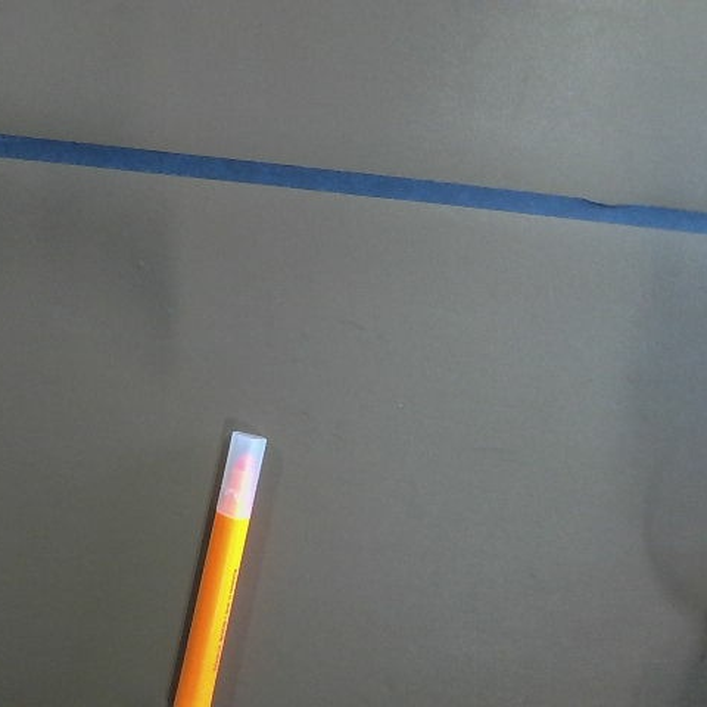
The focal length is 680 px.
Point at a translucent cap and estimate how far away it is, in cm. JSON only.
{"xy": [248, 448], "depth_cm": 30.2}
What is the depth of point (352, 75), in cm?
30.9
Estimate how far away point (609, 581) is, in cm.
32.0
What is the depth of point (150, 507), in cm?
30.6
